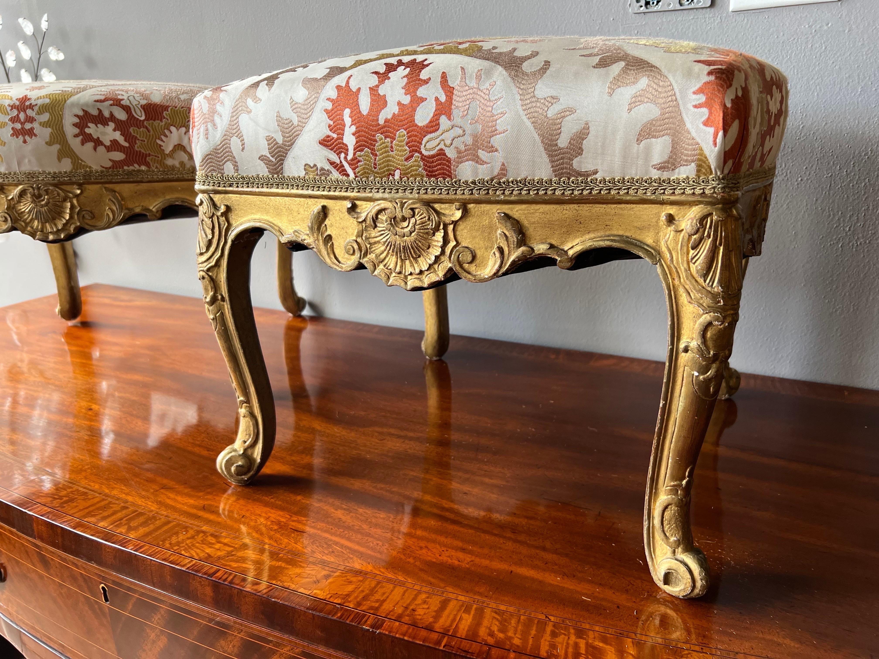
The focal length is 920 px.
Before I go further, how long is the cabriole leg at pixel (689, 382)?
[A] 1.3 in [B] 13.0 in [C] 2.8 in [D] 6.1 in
B
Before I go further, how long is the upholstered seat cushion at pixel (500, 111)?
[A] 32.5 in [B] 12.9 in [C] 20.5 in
C
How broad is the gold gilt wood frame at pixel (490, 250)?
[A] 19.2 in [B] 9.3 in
A
